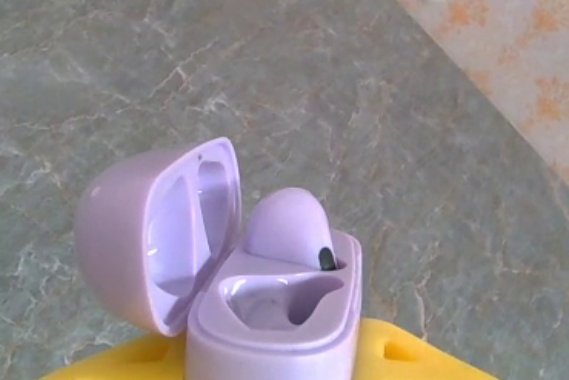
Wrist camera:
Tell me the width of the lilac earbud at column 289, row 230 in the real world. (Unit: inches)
My estimate is 0.5 in.
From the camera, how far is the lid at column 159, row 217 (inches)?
About 3.0 in from the camera.
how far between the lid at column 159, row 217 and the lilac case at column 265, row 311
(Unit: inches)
Around 0.7 in, point to point.
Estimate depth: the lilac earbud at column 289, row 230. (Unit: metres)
About 0.087 m.
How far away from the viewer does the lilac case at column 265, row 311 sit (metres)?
Approximately 0.078 m.
